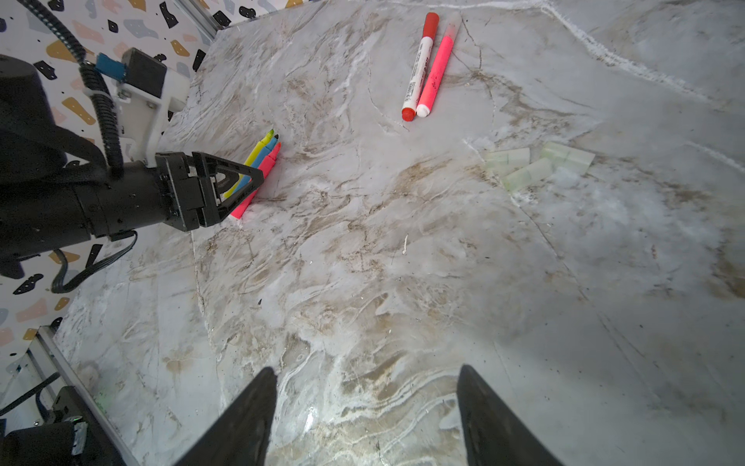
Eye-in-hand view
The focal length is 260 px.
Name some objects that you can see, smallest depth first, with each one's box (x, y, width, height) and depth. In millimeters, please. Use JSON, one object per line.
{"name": "translucent green rectangular piece", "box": [540, 142, 55, 32], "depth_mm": 205}
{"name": "translucent green rectangular piece", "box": [502, 158, 52, 34], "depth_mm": 220}
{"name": "translucent green rectangular piece", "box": [484, 148, 46, 29], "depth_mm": 232}
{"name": "pink highlighter", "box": [416, 12, 45, 105], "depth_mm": 289}
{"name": "red and white marker", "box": [402, 12, 37, 110], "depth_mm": 299}

